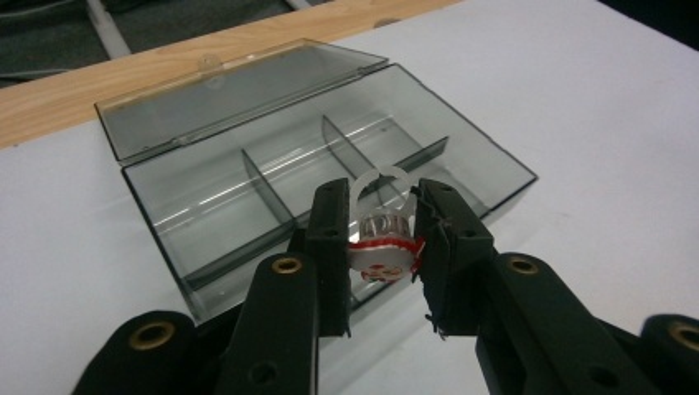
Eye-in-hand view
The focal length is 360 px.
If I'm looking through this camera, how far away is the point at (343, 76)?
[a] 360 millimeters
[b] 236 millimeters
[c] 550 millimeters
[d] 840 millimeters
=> b
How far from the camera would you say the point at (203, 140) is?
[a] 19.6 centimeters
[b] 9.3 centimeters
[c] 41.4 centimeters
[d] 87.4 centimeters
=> a
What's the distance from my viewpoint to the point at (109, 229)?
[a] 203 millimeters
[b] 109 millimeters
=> a
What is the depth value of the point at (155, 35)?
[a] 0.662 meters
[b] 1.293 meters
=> b
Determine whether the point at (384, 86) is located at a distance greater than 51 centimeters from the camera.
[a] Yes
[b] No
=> b
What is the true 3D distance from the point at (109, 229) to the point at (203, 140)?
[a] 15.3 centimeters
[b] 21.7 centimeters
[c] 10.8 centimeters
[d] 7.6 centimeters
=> d
